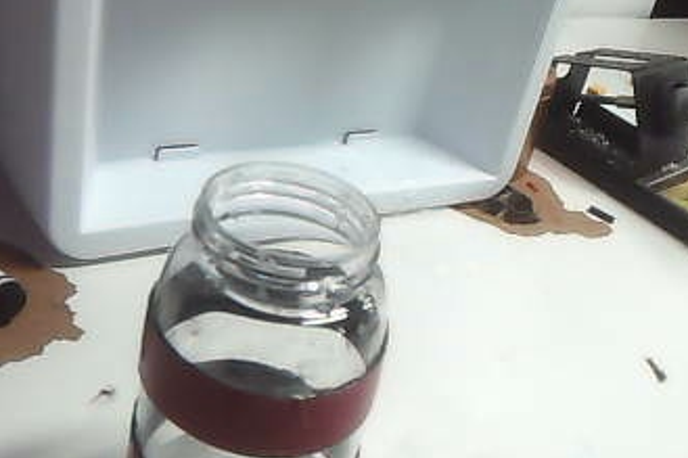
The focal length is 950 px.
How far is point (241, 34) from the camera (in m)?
0.436
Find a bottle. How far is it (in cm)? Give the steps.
Location: (264, 337)
Endpoints: (141, 366), (365, 417)
Span in the image = √((365 − 141)² + (417 − 366)²) = 230 px
Real span ≈ 6.5 cm
Depth = focal length × real span ÷ span in the image = 950 × 6.5 ÷ 230 = 26.8 cm
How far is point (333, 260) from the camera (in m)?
0.255
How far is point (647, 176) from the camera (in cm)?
63.0
